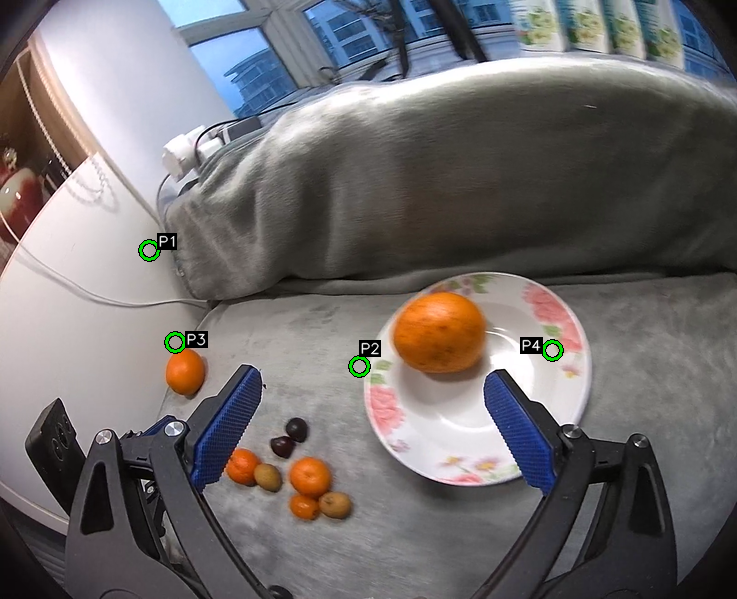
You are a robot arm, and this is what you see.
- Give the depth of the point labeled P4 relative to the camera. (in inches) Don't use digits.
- seven inches
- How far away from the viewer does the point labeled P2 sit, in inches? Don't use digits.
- eleven inches
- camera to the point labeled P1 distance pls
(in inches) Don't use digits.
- fifteen inches
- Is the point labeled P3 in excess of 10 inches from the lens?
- yes
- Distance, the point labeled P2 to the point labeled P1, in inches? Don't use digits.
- seventeen inches
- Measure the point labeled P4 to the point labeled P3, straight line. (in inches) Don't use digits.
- twenty-two inches
